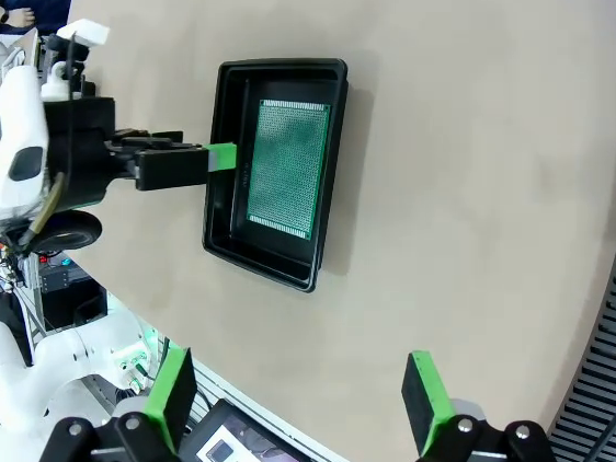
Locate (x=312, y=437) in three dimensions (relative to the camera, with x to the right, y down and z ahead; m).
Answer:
(0.007, 0.222, 0.382)

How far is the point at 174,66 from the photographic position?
1.429ft

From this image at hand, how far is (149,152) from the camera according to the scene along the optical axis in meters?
0.27

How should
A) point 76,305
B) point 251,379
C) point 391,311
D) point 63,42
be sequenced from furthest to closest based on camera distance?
point 76,305, point 251,379, point 391,311, point 63,42

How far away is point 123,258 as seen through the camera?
1.860ft

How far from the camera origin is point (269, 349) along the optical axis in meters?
0.40

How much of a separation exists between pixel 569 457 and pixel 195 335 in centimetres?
43.5

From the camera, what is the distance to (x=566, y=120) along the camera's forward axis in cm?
21.5

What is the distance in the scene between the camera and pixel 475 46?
0.24 m

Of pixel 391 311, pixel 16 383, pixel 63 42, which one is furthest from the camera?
pixel 16 383

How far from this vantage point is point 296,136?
0.34 meters

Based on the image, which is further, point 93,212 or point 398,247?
point 93,212

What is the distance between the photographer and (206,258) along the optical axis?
44.1cm

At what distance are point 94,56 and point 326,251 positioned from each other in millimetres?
552

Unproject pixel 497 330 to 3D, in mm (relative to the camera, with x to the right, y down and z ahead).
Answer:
(141, 72, 261)

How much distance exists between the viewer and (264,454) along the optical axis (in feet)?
1.94

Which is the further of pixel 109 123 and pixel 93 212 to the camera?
pixel 93 212

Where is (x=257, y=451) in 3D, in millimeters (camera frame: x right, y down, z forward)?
(-86, 379, 597)

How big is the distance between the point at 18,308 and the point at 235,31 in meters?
1.82

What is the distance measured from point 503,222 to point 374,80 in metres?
0.15

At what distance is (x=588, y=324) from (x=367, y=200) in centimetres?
19.6

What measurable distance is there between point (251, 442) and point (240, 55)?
0.60m

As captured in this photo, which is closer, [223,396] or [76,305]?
[223,396]
